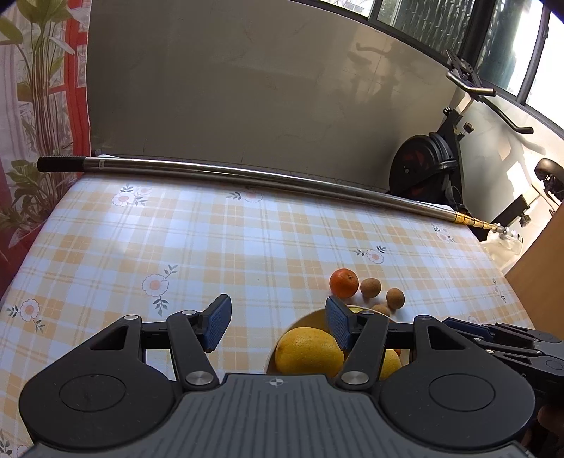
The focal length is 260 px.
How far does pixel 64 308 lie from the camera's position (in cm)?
21.3

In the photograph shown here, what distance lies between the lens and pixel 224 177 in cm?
44.6

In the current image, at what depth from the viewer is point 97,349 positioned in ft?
0.219

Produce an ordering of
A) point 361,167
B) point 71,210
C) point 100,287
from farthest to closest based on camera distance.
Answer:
point 361,167 > point 71,210 > point 100,287

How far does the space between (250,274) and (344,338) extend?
228 millimetres

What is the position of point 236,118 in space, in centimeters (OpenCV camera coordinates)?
(-21.9, -63.6, 129.7)

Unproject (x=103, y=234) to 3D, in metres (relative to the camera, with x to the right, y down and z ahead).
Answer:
(-0.236, -0.005, 0.302)

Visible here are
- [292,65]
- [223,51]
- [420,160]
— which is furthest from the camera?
[420,160]

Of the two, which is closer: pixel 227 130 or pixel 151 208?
pixel 151 208

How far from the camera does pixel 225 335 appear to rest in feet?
0.832

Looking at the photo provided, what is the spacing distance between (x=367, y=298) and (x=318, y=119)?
1.257m

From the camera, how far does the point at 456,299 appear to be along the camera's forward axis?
1.217 ft

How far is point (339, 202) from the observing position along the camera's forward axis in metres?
0.497

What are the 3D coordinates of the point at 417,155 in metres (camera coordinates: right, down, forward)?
(0.758, -0.449, 1.243)

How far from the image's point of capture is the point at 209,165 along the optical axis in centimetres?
43.5

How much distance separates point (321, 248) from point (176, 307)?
22.1cm

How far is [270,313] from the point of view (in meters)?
0.287

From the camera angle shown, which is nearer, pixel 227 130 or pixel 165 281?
pixel 165 281

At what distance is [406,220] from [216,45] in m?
1.171

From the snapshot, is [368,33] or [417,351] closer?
[417,351]

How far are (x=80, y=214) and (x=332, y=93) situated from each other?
1329mm

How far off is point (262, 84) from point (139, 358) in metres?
1.386

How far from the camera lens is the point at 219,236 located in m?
0.356
